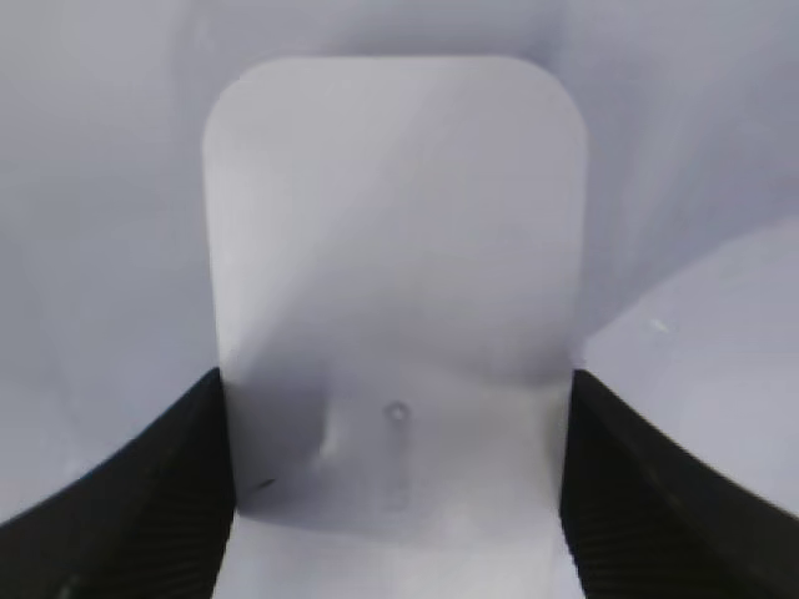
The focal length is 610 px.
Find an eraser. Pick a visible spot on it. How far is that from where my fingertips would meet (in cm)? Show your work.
Where the fingertips would meet: at (396, 405), depth: about 12.1 cm
Eraser: at (393, 275), depth: about 10.3 cm
Forward = object depth - fingertip depth = 10.3 - 12.1 = -1.8 cm
Right of the fingertips: about 0.0 cm
Down from the fingertips: about -2.6 cm
Distance = sqrt(forward^2 + right^2 + down^2) = sqrt((-1.8)^2 + 0.0^2 + (-2.6)^2) = 3.2 cm
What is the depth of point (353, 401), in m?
0.107
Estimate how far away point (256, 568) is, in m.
0.117
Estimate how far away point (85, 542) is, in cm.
6.7
